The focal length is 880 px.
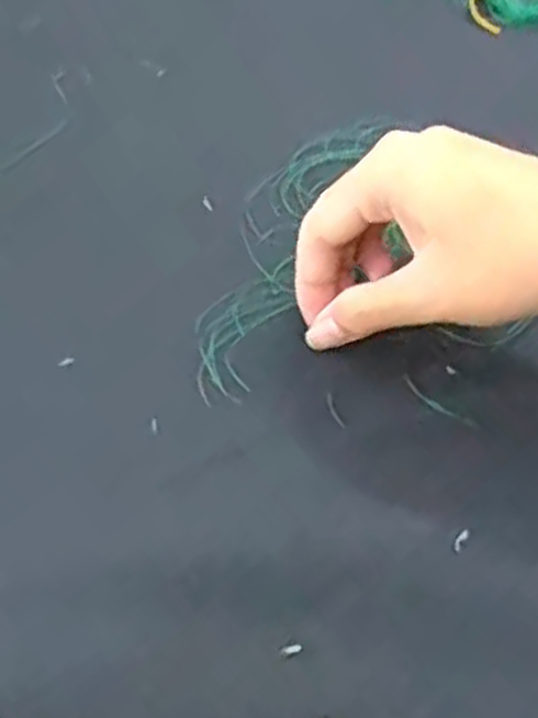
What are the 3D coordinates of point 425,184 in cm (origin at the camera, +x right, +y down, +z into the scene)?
(4.8, -5.3, 27.0)

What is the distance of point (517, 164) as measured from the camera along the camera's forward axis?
0.279 m

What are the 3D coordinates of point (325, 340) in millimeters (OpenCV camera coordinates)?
(21, -6, 318)

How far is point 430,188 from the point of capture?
0.270 m

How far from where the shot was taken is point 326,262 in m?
0.316

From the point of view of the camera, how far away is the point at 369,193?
0.287 metres

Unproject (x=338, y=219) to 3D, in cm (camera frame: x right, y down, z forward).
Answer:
(2.4, -4.7, 29.9)

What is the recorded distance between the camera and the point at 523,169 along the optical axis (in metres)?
0.277

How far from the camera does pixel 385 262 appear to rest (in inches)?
13.08

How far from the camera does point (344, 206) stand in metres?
0.295

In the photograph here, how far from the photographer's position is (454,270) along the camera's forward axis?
27.0 centimetres

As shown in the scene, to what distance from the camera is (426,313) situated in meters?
0.281
